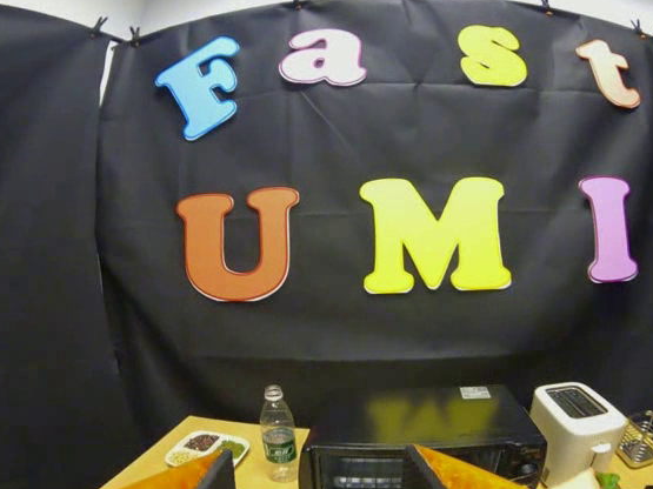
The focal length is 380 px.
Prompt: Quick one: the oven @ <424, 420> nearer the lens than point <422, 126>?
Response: Yes

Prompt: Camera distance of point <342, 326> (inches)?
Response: 33.2 in

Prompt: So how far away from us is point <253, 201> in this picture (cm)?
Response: 91.3 cm

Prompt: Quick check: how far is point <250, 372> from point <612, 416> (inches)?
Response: 31.5 in

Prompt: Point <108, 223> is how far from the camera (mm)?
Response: 908 mm

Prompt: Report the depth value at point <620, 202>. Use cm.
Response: 74.5 cm

